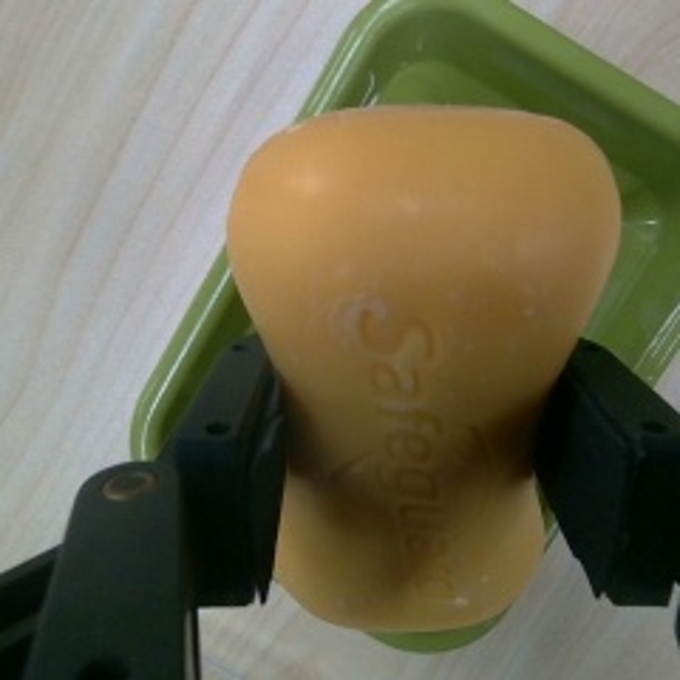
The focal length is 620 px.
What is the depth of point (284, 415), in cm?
8.8
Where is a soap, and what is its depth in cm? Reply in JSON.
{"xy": [423, 219], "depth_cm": 6.9}
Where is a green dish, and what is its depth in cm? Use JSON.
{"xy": [468, 52], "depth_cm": 13.5}
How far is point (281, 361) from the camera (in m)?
0.084
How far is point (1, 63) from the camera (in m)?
0.159
